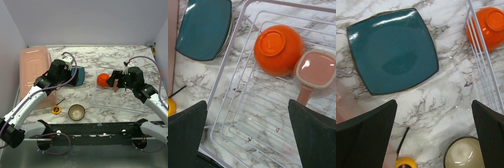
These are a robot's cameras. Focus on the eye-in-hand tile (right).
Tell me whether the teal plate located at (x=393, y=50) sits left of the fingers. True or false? True.
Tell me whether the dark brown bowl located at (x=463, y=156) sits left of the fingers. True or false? False.
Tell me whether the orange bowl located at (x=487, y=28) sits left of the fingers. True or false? False.
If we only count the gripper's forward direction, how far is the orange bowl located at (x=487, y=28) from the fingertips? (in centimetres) Close to 21.9 centimetres.
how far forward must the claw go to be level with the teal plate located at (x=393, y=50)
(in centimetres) Around 19.0 centimetres forward.
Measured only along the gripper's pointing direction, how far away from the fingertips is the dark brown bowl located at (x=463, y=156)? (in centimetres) 0.8 centimetres more.
